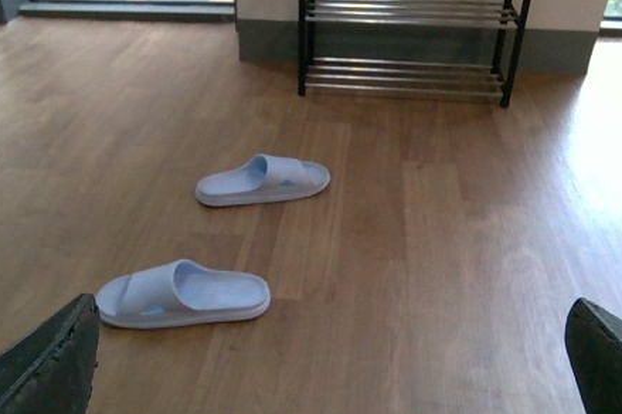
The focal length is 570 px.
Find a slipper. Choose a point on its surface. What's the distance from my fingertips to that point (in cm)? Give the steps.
Where the fingertips would meet: at (330, 313), depth ≈ 10.0 cm
Slipper: at (174, 294), depth ≈ 73.7 cm
Ahead = object depth - fingertip depth = 73.7 - 10.0 = 63.7 cm
Right of the fingertips ≈ -15.4 cm
Down from the fingertips ≈ 11.8 cm
Total distance = sqrt(ahead^2 + right^2 + down^2) = sqrt(63.7^2 + (-15.4)^2 + 11.8^2) = 66.6 cm
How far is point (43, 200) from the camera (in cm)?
101.8
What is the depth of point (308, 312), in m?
0.787
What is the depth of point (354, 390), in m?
0.677
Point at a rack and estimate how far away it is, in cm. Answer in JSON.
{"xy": [325, 70], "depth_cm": 151.4}
